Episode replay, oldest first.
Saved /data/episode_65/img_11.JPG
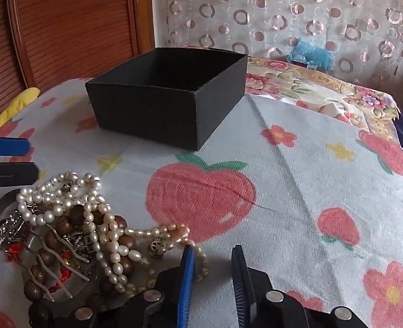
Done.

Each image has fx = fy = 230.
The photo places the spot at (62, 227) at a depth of 12 centimetres.
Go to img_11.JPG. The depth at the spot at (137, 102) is 18 centimetres.
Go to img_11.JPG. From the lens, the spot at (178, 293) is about 7 centimetres away.
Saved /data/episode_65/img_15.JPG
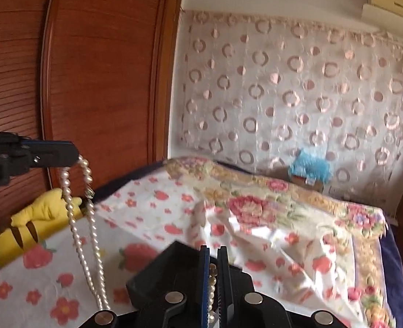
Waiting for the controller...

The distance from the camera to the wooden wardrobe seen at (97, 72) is 92 centimetres.
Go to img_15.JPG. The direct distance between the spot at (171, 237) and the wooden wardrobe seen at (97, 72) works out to 82 centimetres.
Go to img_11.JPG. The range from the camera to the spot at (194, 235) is 13 centimetres.
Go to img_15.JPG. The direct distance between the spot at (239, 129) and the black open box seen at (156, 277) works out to 192 centimetres.
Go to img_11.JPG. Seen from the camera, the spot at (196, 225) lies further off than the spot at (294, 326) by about 9 centimetres.
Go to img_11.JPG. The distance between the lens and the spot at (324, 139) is 21 centimetres.
